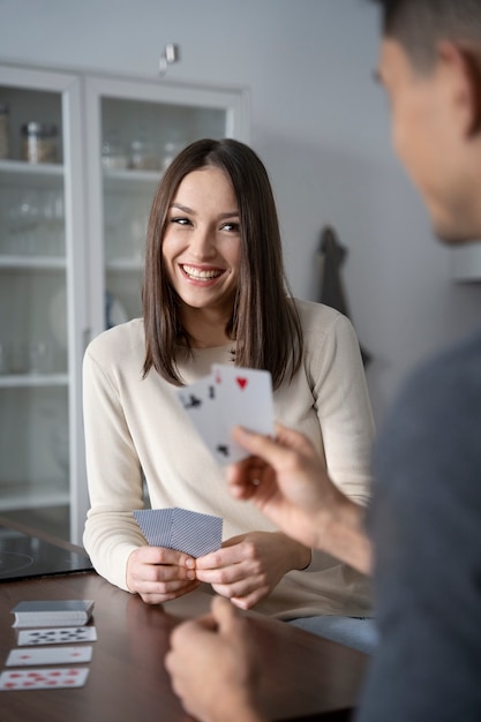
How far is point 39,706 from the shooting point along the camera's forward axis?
3.71 feet

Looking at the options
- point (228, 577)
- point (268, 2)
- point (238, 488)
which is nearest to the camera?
point (238, 488)

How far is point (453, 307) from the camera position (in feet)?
16.4

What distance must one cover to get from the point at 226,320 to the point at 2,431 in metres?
1.94

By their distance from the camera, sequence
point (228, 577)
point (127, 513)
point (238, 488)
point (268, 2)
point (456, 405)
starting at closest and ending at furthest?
point (456, 405), point (238, 488), point (228, 577), point (127, 513), point (268, 2)

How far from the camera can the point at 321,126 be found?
15.0ft

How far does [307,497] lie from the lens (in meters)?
1.09

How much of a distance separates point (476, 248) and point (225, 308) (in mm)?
2900

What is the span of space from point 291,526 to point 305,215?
3500 mm

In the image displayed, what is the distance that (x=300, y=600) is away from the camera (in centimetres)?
179

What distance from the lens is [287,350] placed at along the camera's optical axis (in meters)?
1.97

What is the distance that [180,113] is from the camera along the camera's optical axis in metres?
3.93

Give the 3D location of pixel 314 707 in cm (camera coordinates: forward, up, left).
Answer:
(108, -38, -8)

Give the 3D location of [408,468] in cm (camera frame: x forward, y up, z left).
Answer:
(69, -8, -12)

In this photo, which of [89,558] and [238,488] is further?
[89,558]

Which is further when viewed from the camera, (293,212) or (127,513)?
(293,212)

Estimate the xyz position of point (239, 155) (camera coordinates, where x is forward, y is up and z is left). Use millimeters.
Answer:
(2016, 425, 2)

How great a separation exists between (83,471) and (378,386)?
5.53 ft

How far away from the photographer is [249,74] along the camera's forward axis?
4430 mm

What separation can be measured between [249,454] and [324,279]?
3.38 m

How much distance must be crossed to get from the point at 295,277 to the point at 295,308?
2.48 m

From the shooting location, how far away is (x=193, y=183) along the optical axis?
6.53 ft

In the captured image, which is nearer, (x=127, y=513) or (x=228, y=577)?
(x=228, y=577)
